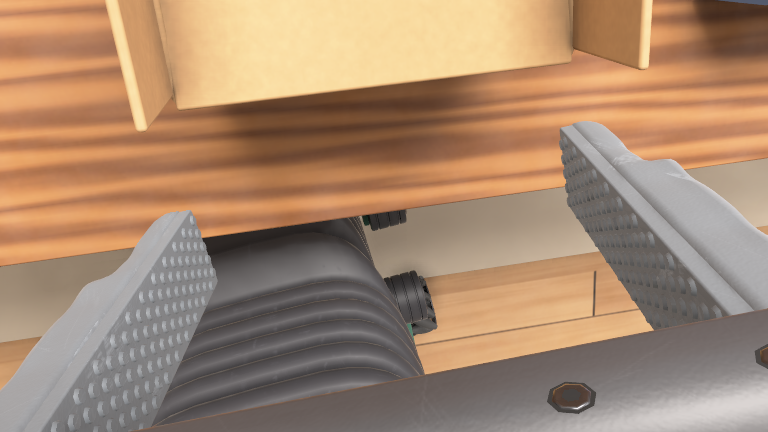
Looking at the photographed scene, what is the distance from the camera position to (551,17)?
356mm

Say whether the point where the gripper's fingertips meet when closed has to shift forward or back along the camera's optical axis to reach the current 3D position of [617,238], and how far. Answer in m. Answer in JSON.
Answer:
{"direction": "back", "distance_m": 0.046}

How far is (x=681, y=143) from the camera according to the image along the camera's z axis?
0.551m

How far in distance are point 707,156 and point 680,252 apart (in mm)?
509

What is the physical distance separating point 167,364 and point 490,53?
0.262m

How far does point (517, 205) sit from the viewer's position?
1.415 m

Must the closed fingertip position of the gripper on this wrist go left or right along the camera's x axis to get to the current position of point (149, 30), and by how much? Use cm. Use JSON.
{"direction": "left", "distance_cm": 10.7}

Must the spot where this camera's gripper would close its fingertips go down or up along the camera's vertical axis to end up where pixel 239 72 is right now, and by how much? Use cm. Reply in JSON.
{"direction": "up", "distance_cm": 7.2}

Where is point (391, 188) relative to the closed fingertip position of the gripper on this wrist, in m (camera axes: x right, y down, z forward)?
(0.007, -0.020, 0.342)

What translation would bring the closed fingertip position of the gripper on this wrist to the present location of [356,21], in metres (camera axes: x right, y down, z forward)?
(-0.013, -0.098, 0.157)

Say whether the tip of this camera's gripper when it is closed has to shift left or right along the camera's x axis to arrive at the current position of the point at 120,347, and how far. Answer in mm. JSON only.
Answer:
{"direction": "left", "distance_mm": 52}

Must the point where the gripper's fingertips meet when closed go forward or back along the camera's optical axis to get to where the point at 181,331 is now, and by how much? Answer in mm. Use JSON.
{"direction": "back", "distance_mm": 24}

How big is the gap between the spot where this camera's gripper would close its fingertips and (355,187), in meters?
0.339

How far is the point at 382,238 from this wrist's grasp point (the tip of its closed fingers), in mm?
1212

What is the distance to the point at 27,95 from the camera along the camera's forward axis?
46.3 centimetres

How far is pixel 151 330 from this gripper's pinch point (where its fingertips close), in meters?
0.070

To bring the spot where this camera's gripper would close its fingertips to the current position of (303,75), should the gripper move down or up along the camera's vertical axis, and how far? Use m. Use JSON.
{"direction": "up", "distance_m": 0.071}

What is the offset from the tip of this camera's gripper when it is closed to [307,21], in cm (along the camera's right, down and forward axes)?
(-3.8, -9.7, 15.4)

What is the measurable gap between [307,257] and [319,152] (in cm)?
24.3

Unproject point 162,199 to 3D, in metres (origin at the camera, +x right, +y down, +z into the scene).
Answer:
(-0.169, -0.013, 0.504)
